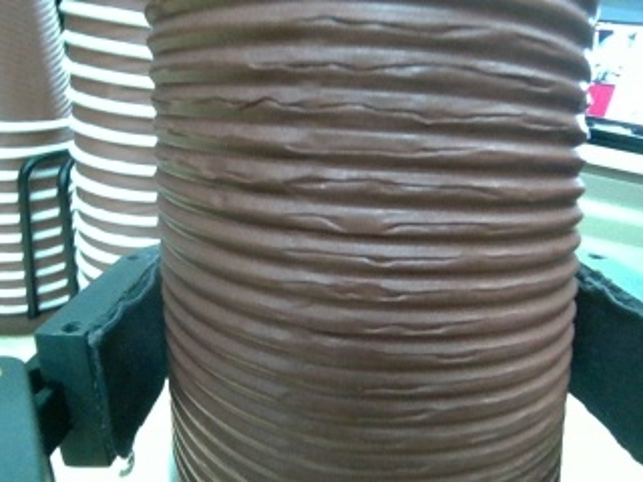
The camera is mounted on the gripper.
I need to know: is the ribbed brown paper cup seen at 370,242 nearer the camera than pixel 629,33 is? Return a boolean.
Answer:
true
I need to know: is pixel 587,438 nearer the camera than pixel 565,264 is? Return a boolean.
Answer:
false
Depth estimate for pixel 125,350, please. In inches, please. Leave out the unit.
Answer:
2.7
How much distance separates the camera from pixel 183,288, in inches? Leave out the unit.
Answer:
2.5
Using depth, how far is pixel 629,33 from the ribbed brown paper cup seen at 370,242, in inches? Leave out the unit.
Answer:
82.0
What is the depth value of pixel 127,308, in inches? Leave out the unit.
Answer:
2.7
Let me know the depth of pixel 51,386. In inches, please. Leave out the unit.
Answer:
2.5
